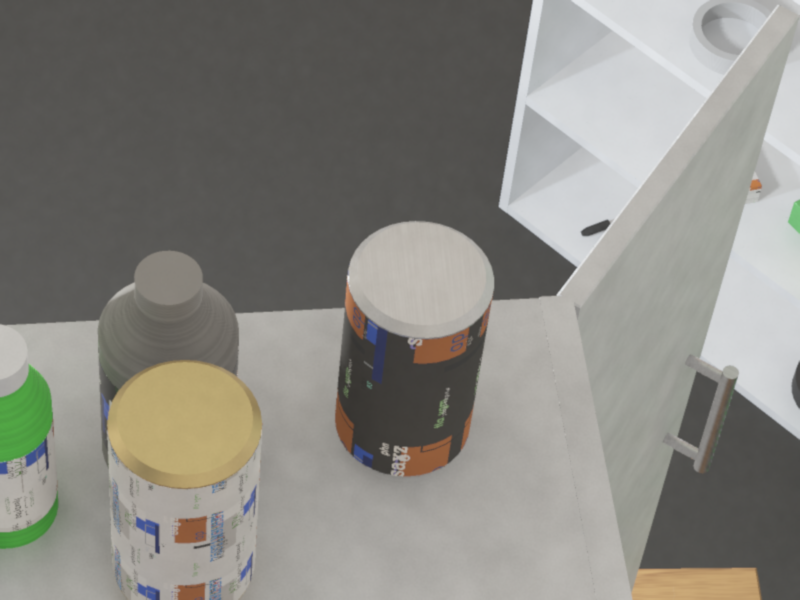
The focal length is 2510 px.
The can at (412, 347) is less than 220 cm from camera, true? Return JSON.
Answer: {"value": true}
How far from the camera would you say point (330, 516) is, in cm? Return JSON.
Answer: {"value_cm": 118.8}
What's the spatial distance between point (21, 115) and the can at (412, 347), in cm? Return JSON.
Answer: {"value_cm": 203.2}
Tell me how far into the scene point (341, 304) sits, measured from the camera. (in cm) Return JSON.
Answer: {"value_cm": 293.8}
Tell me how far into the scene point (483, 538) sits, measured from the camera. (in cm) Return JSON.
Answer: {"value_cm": 118.7}
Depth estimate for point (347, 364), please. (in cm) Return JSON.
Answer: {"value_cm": 115.9}
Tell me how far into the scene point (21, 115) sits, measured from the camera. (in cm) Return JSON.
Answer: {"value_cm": 307.5}
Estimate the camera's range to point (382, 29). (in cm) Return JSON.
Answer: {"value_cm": 320.6}
